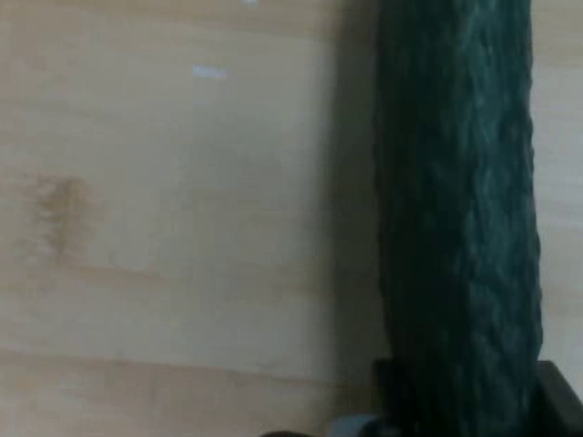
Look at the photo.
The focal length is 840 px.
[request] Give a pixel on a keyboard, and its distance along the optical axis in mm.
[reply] I can't see the keyboard here.
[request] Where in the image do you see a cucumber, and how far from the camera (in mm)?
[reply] (460, 200), 162 millimeters
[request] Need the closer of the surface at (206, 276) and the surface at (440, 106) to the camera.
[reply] the surface at (440, 106)
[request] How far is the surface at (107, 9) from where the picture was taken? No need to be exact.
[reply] 236 millimeters
